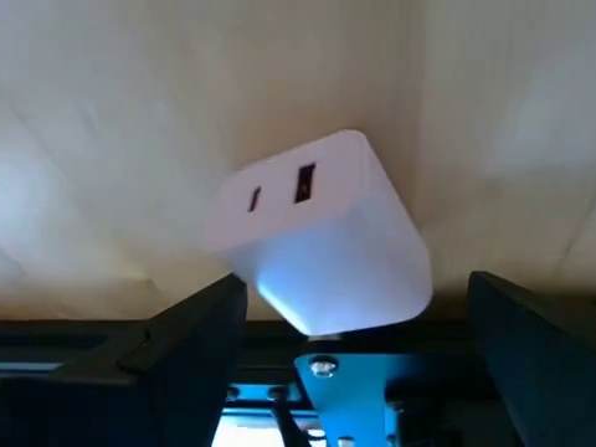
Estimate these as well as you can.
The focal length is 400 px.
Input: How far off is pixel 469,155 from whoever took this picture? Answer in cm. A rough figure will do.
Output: 10 cm
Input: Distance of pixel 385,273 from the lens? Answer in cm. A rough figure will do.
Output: 9 cm
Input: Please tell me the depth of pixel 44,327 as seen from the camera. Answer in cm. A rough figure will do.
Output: 19 cm
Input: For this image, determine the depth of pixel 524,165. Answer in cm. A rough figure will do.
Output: 10 cm
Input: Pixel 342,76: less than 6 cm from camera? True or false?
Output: false
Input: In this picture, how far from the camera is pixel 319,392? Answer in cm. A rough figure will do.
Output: 15 cm
